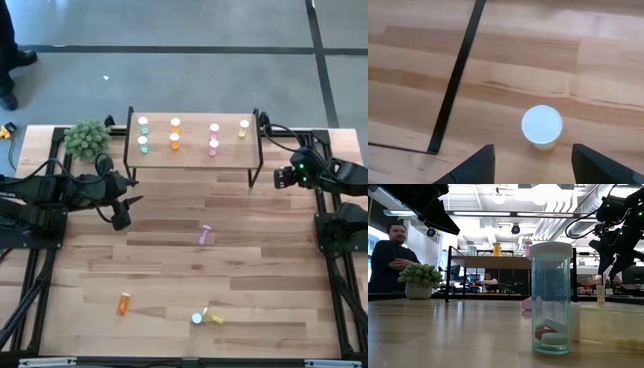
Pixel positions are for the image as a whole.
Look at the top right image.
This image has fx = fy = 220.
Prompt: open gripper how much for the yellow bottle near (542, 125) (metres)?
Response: 0.026 metres

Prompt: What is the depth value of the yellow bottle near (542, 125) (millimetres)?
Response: 144 millimetres

